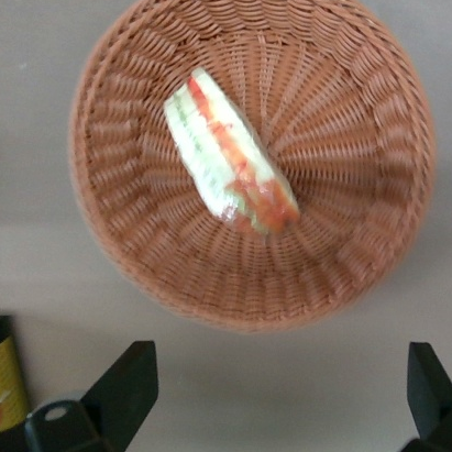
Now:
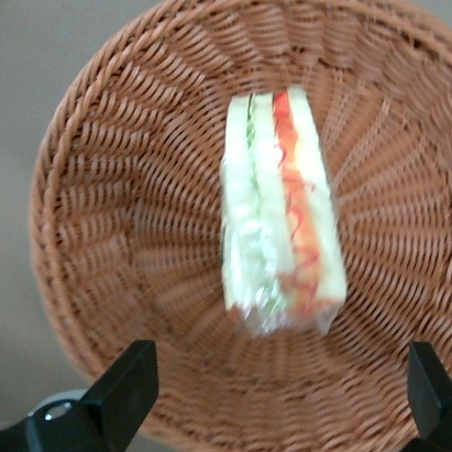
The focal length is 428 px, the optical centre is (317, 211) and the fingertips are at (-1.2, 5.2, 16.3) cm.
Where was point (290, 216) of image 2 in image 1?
[224, 150]
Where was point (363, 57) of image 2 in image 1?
[223, 18]
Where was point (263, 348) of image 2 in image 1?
[263, 248]
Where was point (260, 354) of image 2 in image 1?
[262, 253]
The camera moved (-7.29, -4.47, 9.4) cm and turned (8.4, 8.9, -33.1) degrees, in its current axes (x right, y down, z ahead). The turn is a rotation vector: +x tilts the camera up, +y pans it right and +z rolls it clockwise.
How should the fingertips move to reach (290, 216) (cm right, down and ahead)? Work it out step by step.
Same point in image 1: (224, 150)
Lens distortion: small
Corrected for the turn = (224, 150) rotated by (-8.4, -8.9, 33.1) degrees = (190, 148)
Disparity in x = 190 - 290 = -100 px
Pixels from centre = 190 - 317 = -127 px
Depth = (focal length × move right - pixels from centre × move ahead) / disparity = (428 × (-7.29) - (-127) × 9.4) / (-100) = (-3120.12 - (-1193.8)) / (-100) = -1926.32 / (-100) = 19.3 cm
Right of the camera = (x - centre x) × depth / focal length = (290 - 317) × 19.3 / 428 = -1.2 cm
Down from the camera = (y - centre y) × depth / focal length = (216 - 211) × 19.3 / 428 = 0.2 cm
Offset = (right, down, depth) - fingertips = (-1.2, 0.2, 19.3) - (-1.2, 5.2, 16.3) = (0.0, -5.0, 3.0) cm
Is that point where the fingertips would close? no
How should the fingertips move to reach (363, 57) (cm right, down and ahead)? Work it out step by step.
Same point in image 1: (223, 18)
Lens distortion: small
Corrected for the turn = (223, 18) rotated by (-8.4, -8.9, 33.1) degrees = (264, 46)
Disparity in x = 264 - 363 = -99 px
Pixels from centre = 264 - 317 = -53 px
Depth = (focal length × move right - pixels from centre × move ahead) / disparity = (428 × (-7.29) - (-53) × 9.4) / (-99) = (-3120.12 - (-498.2)) / (-99) = -2621.92 / (-99) = 26.5 cm
Right of the camera = (x - centre x) × depth / focal length = (363 - 317) × 26.5 / 428 = 2.8 cm
Down from the camera = (y - centre y) × depth / focal length = (57 - 211) × 26.5 / 428 = -9.5 cm
Offset = (right, down, depth) - fingertips = (2.8, -9.5, 26.5) - (-1.2, 5.2, 16.3) = (4.0, -14.7, 10.2) cm
Is that point where the fingertips would close? no
